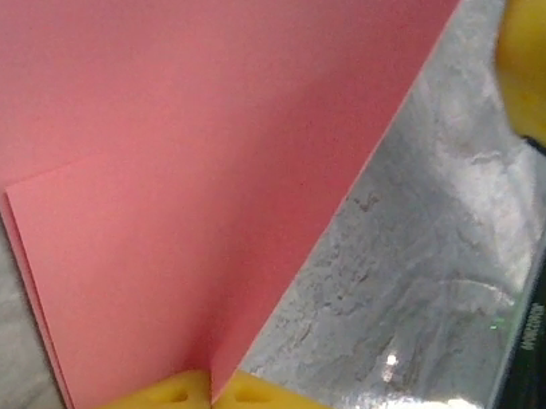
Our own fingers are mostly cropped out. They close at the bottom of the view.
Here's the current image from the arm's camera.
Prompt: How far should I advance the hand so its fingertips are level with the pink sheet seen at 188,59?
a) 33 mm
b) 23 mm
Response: a

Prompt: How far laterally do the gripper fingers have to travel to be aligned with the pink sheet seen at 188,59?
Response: left: 4 mm

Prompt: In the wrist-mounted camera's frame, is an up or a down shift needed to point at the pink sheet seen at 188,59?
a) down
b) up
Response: b

